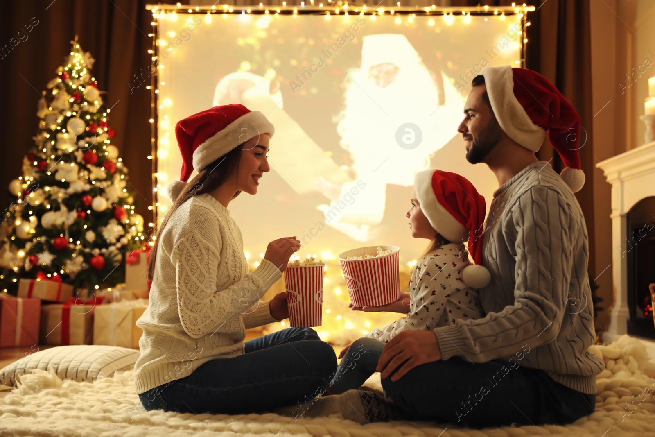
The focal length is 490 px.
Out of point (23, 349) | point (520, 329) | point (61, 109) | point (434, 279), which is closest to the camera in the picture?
point (520, 329)

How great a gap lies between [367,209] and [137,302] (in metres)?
1.75

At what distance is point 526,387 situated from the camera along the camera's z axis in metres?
1.26

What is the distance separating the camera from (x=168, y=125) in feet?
11.9

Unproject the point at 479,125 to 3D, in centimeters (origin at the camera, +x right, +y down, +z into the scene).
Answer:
(47, -29, 151)

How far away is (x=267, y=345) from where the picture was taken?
1.73m

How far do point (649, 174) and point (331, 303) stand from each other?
228 centimetres

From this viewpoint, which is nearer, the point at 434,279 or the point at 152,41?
the point at 434,279

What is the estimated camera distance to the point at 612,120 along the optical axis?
4324mm

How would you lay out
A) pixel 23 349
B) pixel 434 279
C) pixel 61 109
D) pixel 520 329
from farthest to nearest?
1. pixel 61 109
2. pixel 23 349
3. pixel 434 279
4. pixel 520 329

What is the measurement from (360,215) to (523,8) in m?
1.98

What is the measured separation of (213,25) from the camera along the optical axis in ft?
12.0

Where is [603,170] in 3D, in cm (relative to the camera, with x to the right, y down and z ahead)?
(242, -42, 427)

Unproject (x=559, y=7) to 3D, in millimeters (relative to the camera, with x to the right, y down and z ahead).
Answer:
(2070, -1882, 4332)

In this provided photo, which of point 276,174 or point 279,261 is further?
point 276,174

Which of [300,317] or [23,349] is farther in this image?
[23,349]

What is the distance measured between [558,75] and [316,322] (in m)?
3.77

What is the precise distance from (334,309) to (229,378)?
2.03 metres

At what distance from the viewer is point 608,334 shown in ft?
12.2

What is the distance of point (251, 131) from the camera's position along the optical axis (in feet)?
5.42

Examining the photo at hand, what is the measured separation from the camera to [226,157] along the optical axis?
1637 mm

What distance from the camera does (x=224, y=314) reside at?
1373 millimetres

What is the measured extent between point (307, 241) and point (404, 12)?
1886 mm
